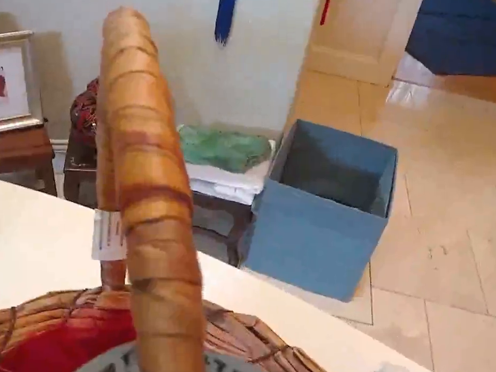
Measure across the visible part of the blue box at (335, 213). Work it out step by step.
Physical size ≈ 32.2 cm
Endpoints: (263, 187), (382, 230)
Size in the image = sqrt((382 - 263)^2 + (230 - 187)^2) = 127 px
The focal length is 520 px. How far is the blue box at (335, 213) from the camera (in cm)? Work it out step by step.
Distance = focal length * physical size / size in the image = 520 * 32.2 / 127 = 131.8 cm
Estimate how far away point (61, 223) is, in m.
0.51
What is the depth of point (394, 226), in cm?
179.7
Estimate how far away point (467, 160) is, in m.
2.21
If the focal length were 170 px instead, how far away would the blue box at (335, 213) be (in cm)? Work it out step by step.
Distance = focal length * physical size / size in the image = 170 * 32.2 / 127 = 43.1 cm
